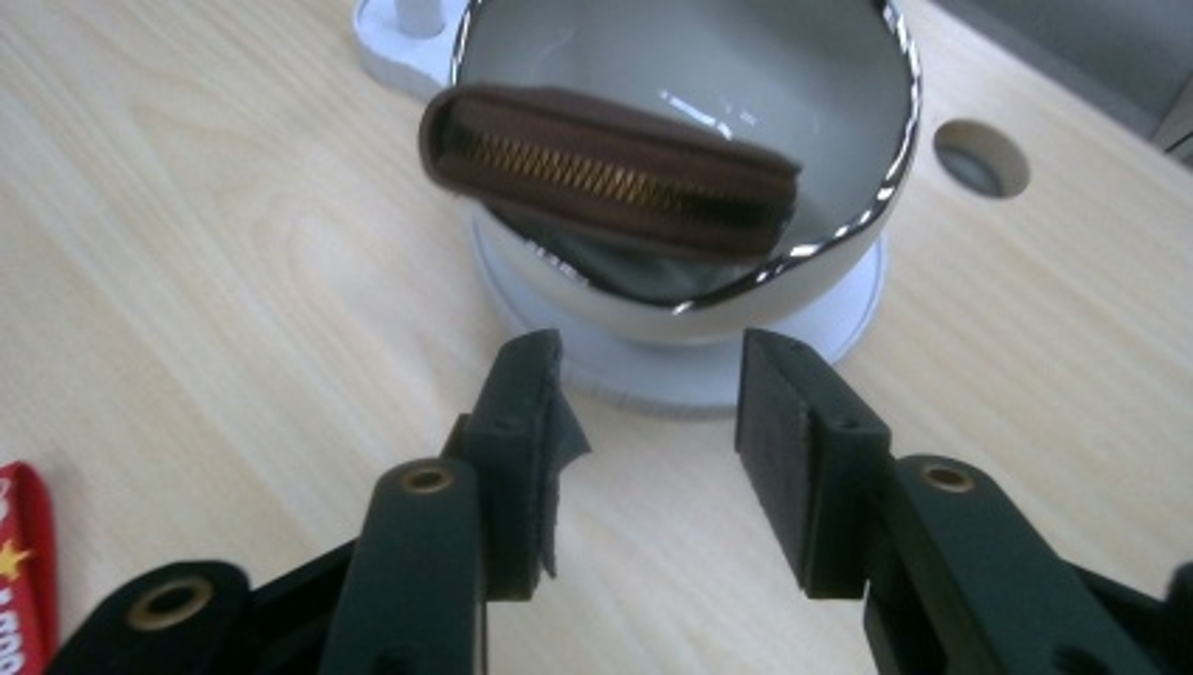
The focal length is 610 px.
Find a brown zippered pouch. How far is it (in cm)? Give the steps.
Pixel: (569, 161)
Endpoints: (424, 123), (786, 218)
Apparent span = sqrt((786 - 424)**2 + (218 - 123)**2) = 374 px
Actual span ~ 8.6 cm
Depth = focal length * actual span / apparent span = 610 * 8.6 / 374 = 14.0 cm
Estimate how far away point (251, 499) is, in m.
0.19
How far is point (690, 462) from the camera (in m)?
0.22
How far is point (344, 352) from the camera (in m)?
0.22
